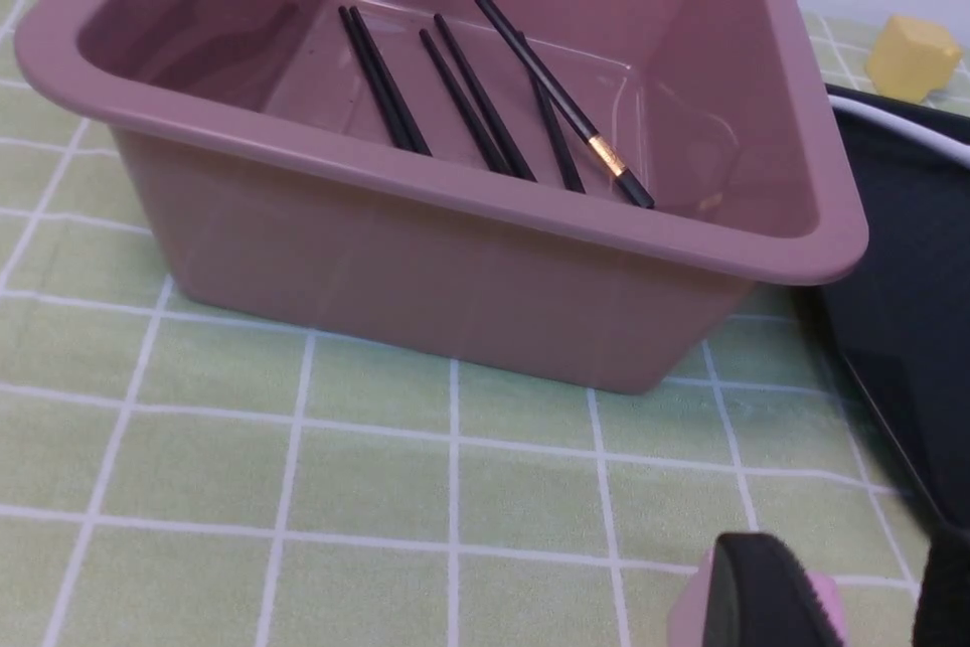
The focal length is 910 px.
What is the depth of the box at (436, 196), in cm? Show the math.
Physical size ≈ 20.5 cm
Edges: (138, 196), (858, 196)
Size in pixels = 858 − 138 = 720 px
Depth = focal length × physical size / size in pixels = 910 × 20.5 / 720 = 25.9 cm
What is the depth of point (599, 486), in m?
0.291
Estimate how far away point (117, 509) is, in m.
0.247
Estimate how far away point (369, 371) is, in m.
0.300
